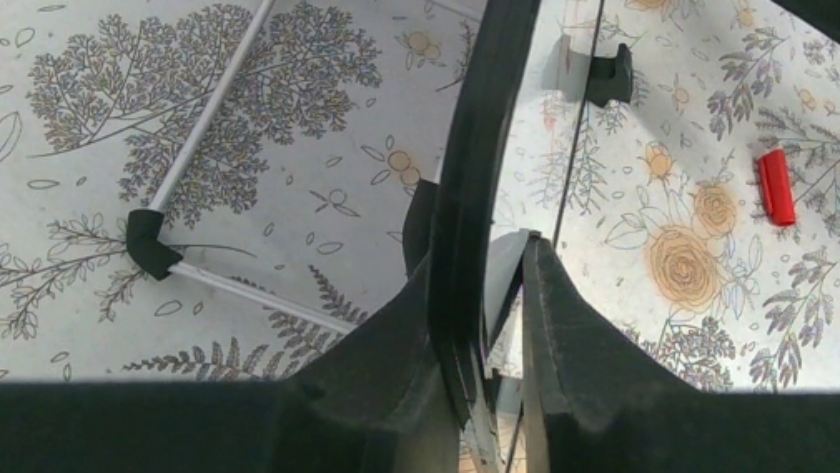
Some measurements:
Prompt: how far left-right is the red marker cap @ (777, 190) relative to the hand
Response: right 14.7 cm

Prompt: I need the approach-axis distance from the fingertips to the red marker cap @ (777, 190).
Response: 15.0 cm

